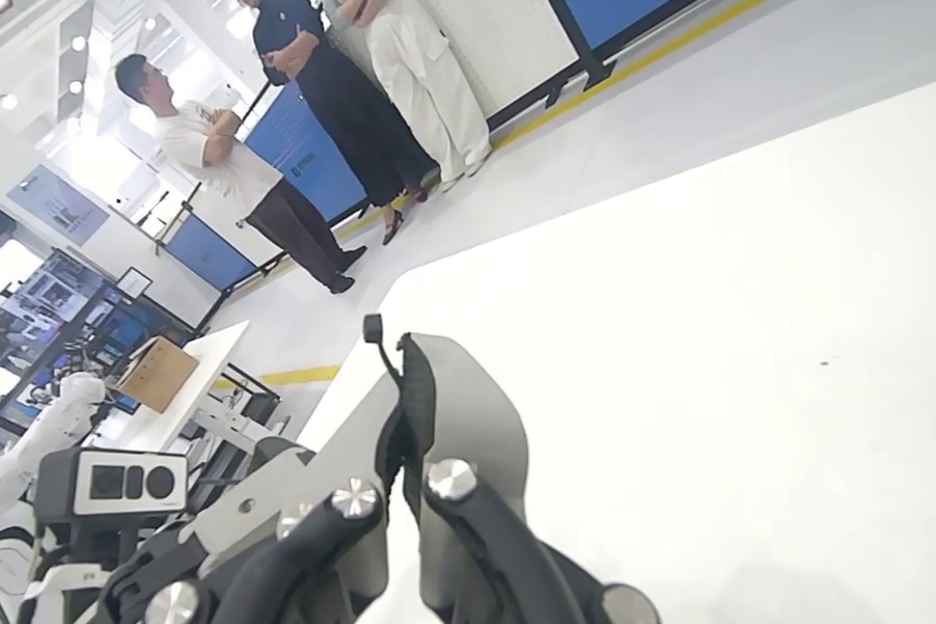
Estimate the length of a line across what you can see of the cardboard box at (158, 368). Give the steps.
Physical span ~ 22.4 cm
Edge pixels: (136, 400), (176, 345)
Apparent span = sqrt((176 - 136)**2 + (400 - 345)**2) = 68 px
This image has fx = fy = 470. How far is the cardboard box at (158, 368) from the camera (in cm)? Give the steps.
Distance = focal length * physical span / apparent span = 470 * 22.4 / 68 = 154.8 cm
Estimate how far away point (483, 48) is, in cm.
228.7
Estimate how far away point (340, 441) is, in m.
0.106
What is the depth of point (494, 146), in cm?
264.4
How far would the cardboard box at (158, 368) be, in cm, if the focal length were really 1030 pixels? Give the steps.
Distance = focal length * physical span / apparent span = 1030 * 22.4 / 68 = 339.3 cm
